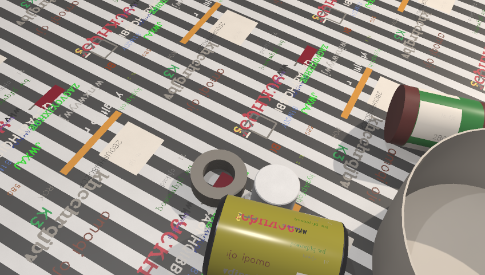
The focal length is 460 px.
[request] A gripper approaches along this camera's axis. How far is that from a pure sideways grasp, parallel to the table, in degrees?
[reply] 55°.
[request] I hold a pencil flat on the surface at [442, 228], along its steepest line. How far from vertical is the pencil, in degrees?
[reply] 90°.
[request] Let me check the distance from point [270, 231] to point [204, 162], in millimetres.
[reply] 122 millimeters.
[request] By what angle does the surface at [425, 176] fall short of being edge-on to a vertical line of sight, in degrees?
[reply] 5°.
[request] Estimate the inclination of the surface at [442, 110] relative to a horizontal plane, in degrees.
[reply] 16°.
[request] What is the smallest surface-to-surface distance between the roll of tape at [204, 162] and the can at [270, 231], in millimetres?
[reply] 13 millimeters.
